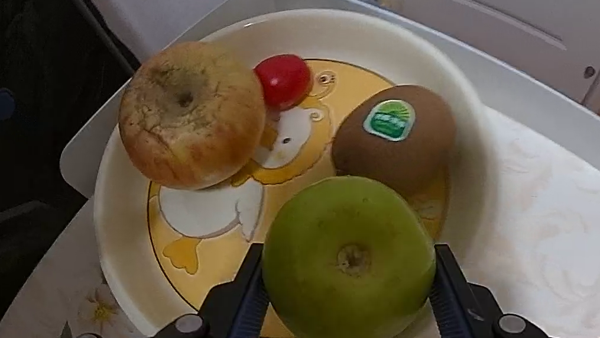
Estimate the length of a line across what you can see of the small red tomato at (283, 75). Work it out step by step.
Real span ≈ 3.0 cm
Edges: (276, 55), (295, 105)
Span in pixels = √((295 − 276)² + (105 − 55)²) = 53 px
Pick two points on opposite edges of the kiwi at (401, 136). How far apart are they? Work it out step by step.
Real span ≈ 4.9 cm
Edges: (345, 118), (450, 153)
Span in pixels = √((450 − 345)² + (153 − 118)²) = 111 px
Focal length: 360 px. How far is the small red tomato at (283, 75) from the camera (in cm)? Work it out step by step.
Distance = focal length × real span / span in pixels = 360 × 3.0 / 53 = 20.4 cm
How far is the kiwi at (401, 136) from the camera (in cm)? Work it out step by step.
Distance = focal length × real span / span in pixels = 360 × 4.9 / 111 = 15.9 cm
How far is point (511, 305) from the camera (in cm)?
14.3
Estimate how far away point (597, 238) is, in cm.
15.1
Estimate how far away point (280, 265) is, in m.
0.094
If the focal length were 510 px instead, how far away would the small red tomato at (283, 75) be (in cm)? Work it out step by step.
Distance = focal length × real span / span in pixels = 510 × 3.0 / 53 = 28.9 cm
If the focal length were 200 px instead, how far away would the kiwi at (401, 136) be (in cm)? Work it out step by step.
Distance = focal length × real span / span in pixels = 200 × 4.9 / 111 = 8.8 cm
